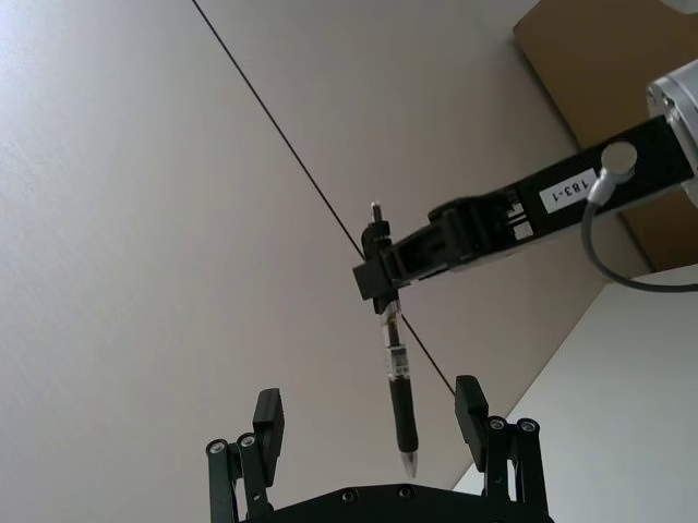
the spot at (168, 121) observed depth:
50.1 cm
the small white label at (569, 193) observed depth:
16.4 cm
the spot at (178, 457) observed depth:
41.7 cm
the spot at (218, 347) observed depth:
46.1 cm
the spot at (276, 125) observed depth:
56.4 cm
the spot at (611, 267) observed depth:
80.5 cm
